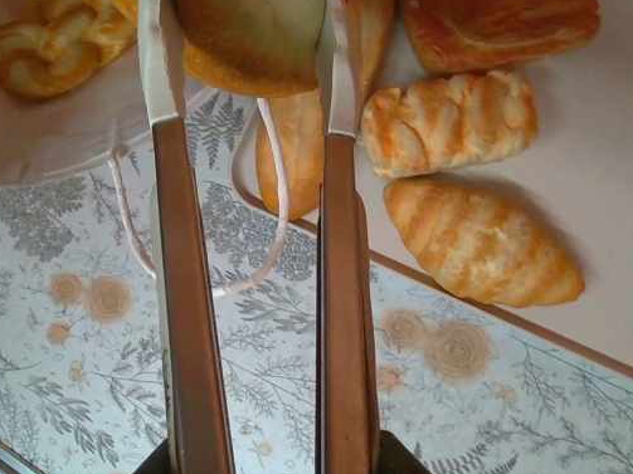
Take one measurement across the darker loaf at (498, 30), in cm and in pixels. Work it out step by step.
True size ≈ 12.2 cm
Endpoints: (408, 30), (598, 30)
Size in pixels = 598 - 408 = 190 px
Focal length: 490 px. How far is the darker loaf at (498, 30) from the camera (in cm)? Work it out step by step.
Depth = focal length × true size / size in pixels = 490 × 12.2 / 190 = 31.5 cm
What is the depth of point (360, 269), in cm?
8.9
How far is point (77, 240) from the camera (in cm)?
41.9
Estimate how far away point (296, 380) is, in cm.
37.6
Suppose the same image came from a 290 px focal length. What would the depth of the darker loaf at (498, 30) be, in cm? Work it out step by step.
Depth = focal length × true size / size in pixels = 290 × 12.2 / 190 = 18.6 cm
